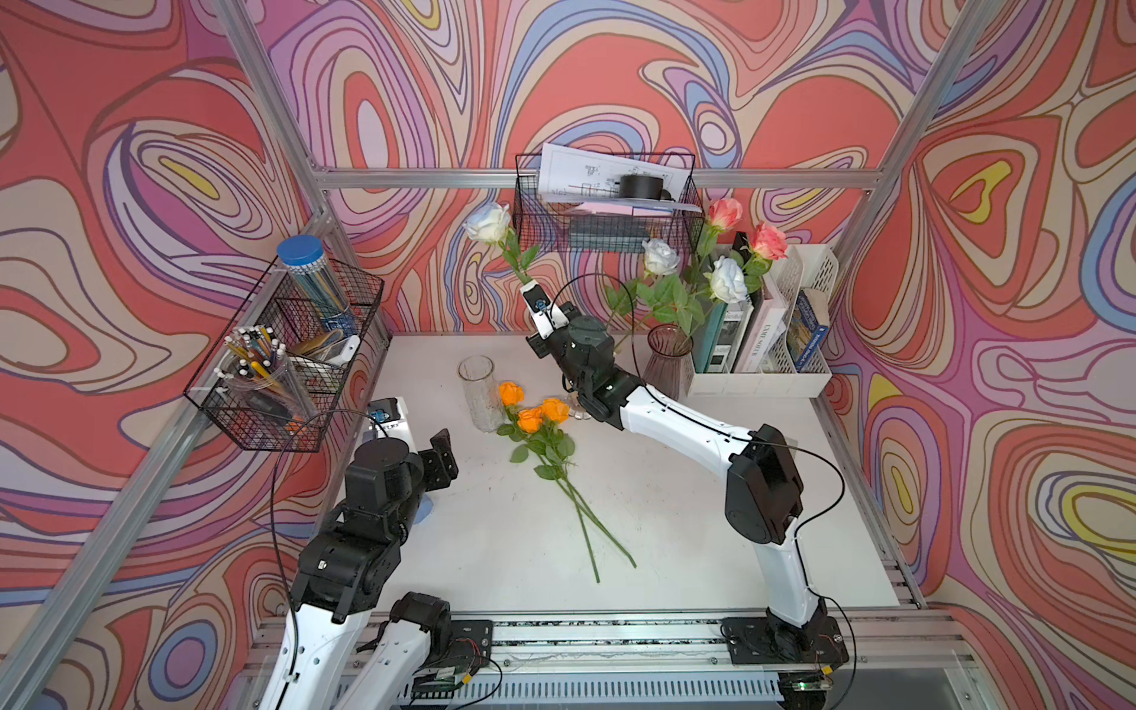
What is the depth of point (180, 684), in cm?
61.6
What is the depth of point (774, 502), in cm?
53.7
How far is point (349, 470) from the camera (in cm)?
45.4
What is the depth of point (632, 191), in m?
0.839
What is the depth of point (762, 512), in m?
0.516
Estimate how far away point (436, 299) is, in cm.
117.5
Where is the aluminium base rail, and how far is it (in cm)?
(533, 665), 73.4 cm
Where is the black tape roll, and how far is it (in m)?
(641, 187), 0.835 m
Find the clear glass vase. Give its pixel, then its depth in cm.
(481, 389), 90.6 cm
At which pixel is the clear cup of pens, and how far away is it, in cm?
(255, 364), 57.4 cm
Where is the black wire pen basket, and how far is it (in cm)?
(287, 368), 66.9 cm
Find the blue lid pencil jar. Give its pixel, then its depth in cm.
(304, 255), 70.3 cm
